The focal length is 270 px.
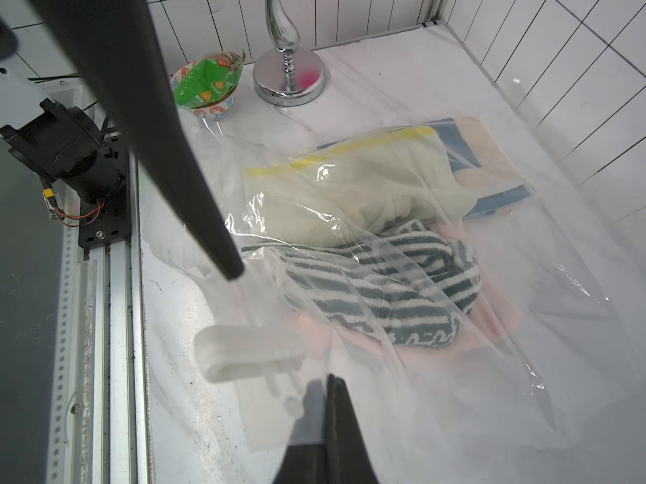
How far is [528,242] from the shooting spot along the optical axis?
1.411 ft

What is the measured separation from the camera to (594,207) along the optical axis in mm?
457

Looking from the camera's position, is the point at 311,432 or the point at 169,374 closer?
the point at 311,432

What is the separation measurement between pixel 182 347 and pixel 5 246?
1.021 ft

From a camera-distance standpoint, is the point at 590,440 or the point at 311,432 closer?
the point at 311,432

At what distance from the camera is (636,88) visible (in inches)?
14.79

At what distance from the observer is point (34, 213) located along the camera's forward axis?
0.422m

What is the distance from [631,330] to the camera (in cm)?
37.8

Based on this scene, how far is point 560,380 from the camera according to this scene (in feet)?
1.141

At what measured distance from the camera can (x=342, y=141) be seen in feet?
1.611

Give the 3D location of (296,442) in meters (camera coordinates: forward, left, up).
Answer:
(0.066, 0.006, -0.046)

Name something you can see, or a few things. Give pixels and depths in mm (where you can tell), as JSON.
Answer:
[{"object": "patterned cup", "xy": [219, 111], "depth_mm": 463}, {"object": "pale yellow towel", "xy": [358, 188]}, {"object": "vacuum bag", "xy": [534, 335], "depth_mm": 369}, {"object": "folded green-and-white striped towel", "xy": [387, 272]}]

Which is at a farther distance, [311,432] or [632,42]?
[632,42]

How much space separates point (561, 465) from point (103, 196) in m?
0.693

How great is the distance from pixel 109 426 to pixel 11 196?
0.382m

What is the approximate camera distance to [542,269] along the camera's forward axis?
411 millimetres

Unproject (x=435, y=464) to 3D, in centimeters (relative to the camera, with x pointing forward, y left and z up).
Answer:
(30.7, -12.8, -23.6)

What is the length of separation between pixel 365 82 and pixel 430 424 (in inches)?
22.98
